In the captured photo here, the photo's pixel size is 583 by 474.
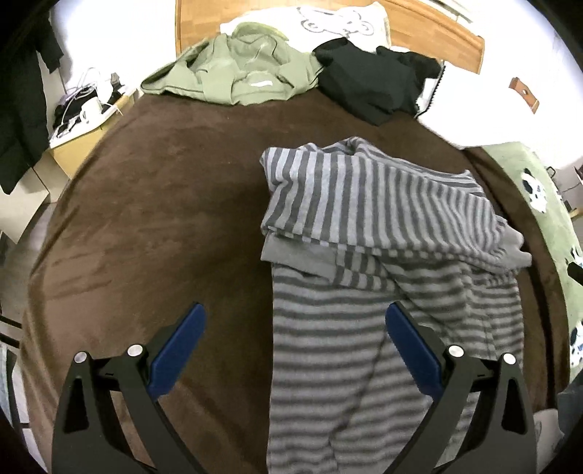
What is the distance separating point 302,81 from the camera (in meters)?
0.476

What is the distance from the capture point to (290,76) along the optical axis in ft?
1.525

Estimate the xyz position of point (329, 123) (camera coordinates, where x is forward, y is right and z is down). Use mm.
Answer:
(422, 78, -250)

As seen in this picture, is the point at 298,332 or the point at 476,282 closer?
the point at 298,332

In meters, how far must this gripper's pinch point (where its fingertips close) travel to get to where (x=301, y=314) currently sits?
0.089

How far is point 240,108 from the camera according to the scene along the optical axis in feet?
1.356

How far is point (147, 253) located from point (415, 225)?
32.6cm

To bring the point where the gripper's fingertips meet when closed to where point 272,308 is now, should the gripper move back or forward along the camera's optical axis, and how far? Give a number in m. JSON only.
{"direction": "forward", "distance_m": 0.092}

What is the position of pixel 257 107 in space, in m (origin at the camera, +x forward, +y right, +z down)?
(0.423, -0.076, -0.293)

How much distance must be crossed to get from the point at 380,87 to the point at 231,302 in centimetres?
56.0

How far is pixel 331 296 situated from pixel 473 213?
257mm

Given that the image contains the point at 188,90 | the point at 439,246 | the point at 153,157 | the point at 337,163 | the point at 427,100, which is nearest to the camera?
the point at 439,246

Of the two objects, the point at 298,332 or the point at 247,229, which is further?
the point at 247,229

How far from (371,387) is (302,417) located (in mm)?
74

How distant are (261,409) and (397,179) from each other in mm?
319

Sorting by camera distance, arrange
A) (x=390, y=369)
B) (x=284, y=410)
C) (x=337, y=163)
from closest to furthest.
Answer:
(x=284, y=410), (x=390, y=369), (x=337, y=163)

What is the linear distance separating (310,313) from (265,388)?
0.088 m

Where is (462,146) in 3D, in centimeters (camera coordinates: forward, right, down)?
(43.9, 46.3, -25.9)

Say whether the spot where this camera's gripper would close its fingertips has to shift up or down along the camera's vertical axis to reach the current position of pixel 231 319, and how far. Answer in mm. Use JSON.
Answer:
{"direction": "down", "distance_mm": 43}

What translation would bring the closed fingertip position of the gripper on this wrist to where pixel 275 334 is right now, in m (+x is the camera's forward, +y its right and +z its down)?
(0.064, -0.016, 0.051)

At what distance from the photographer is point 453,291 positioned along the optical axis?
203mm

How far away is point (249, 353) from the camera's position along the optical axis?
0.195m

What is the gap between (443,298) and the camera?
0.207 m

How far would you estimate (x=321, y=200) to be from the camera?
0.247m

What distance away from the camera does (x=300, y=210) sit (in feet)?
0.800

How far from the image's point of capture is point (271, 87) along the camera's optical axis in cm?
45.0

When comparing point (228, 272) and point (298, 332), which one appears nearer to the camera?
point (298, 332)
